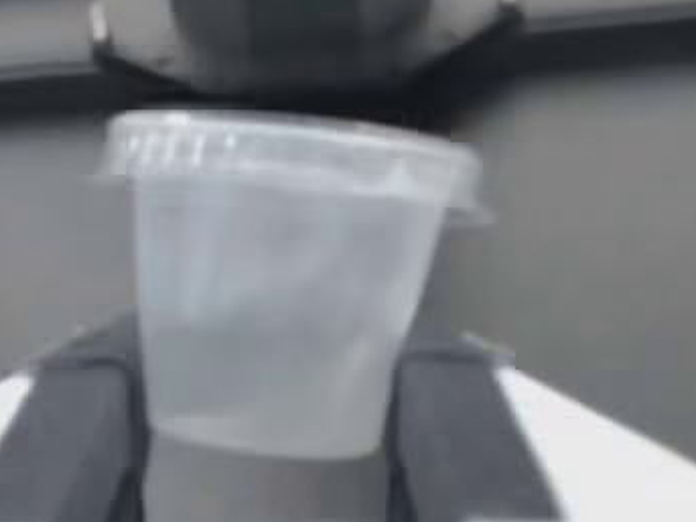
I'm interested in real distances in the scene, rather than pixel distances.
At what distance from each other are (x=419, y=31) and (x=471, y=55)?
0.089ft

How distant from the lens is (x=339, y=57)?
57.4cm

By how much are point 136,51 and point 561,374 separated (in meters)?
0.28

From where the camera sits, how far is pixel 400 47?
56.9 centimetres

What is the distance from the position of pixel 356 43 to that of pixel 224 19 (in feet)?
0.19

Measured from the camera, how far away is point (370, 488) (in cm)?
38.1

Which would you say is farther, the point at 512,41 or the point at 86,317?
the point at 512,41

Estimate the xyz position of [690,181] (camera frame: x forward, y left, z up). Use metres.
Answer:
(0.525, -0.135, 0.031)

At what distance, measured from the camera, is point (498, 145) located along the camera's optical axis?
1.829 feet

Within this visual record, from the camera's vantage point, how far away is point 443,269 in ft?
1.58

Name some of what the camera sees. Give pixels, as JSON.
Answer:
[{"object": "cup", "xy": [289, 287]}]

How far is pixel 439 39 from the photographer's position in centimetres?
57.4

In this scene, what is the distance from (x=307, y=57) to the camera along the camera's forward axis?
57.6cm

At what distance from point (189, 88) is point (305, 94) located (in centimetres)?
5.4

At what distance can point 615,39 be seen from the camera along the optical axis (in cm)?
61.2

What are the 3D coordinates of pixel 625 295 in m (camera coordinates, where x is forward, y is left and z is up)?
(0.461, -0.097, -0.012)
